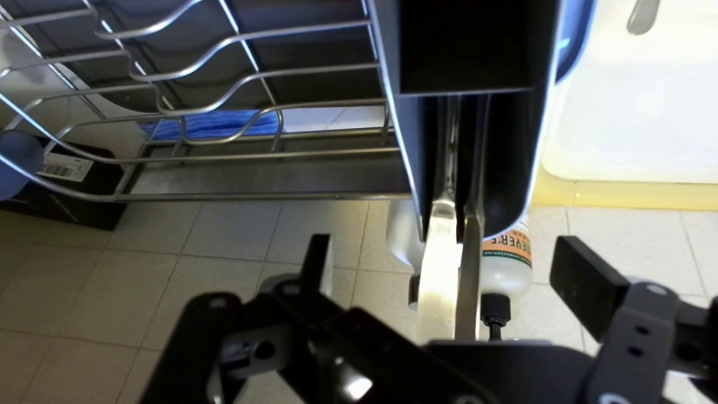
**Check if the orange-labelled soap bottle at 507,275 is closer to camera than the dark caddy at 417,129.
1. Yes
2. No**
2.

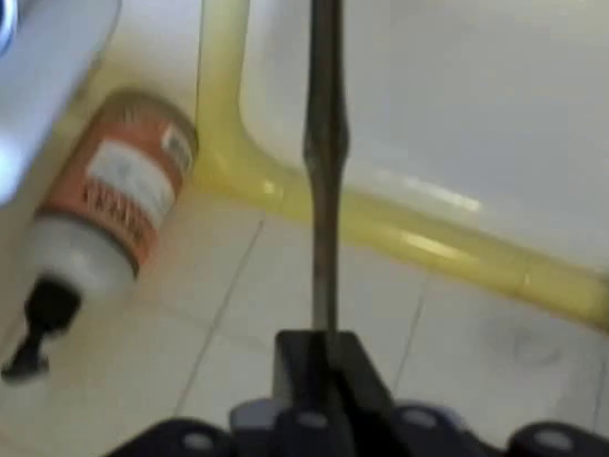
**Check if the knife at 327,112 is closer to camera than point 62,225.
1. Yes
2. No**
1.

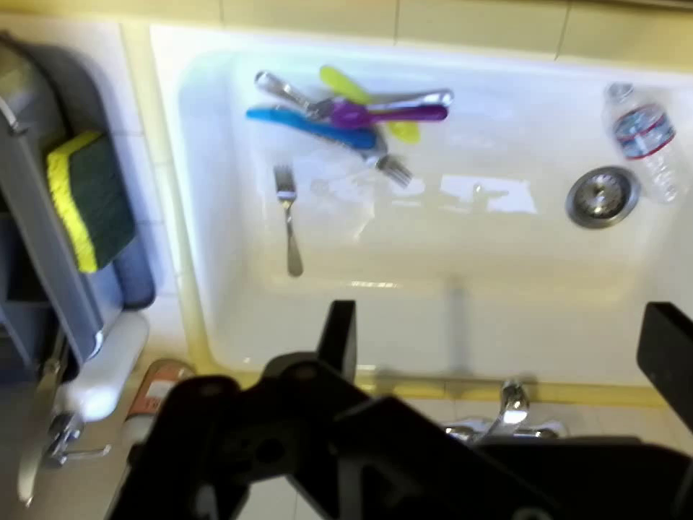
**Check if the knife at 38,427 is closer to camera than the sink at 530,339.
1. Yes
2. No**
1.

